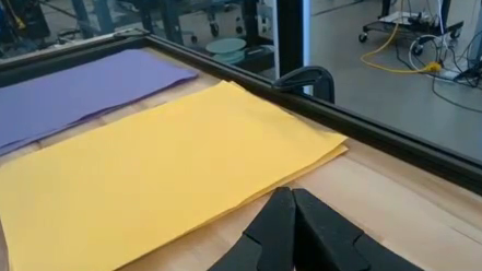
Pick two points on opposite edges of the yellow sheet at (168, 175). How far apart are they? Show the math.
Physical size ≈ 30.1 cm
Opposite edges: (6, 237), (305, 123)
Apparent size = sqrt((305 - 6)^2 + (237 - 123)^2) = 320 px
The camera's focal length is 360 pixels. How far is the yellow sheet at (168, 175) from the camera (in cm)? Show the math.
Depth = focal length * physical size / apparent size = 360 * 30.1 / 320 = 33.9 cm
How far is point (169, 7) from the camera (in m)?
1.966
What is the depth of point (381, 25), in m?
2.979
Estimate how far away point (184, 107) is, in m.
0.466
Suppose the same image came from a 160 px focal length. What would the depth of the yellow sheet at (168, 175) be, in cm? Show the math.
Depth = focal length * physical size / apparent size = 160 * 30.1 / 320 = 15.1 cm
